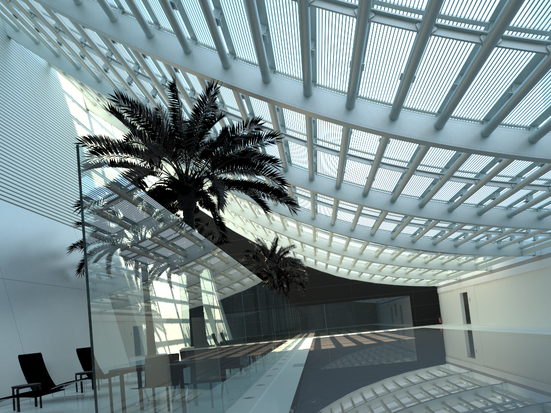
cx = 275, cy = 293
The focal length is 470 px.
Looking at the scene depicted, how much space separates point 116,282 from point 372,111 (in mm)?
8034

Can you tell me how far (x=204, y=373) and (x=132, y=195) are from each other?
2736mm

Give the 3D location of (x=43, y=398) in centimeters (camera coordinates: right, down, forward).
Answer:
(-584, 263, 1182)

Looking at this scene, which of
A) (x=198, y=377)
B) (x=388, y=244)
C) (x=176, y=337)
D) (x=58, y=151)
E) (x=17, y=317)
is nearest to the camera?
(x=176, y=337)

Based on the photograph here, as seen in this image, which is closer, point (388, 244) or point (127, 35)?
point (127, 35)

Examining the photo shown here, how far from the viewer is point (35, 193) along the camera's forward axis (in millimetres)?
15768

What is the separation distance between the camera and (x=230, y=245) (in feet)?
137

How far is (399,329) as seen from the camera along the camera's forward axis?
3778 cm

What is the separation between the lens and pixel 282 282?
124 ft

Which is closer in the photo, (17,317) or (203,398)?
(203,398)

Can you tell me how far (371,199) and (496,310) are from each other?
606 inches

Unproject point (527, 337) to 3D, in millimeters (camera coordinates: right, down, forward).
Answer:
(8690, 1526, 16172)

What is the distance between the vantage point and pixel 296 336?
30998 mm

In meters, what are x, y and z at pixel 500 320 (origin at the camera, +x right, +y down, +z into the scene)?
(12.88, 1.52, 26.84)

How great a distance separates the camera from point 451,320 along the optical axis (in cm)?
3685

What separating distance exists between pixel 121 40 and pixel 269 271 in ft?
62.8

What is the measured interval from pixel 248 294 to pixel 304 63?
4.99 m

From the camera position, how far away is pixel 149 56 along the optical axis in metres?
10.7

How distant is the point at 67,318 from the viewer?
1509 centimetres

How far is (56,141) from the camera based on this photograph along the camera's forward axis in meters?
18.8

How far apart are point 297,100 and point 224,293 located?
4833 millimetres

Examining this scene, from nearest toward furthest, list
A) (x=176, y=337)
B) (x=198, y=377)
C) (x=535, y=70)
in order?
(x=176, y=337) < (x=198, y=377) < (x=535, y=70)

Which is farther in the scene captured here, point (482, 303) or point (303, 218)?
point (482, 303)
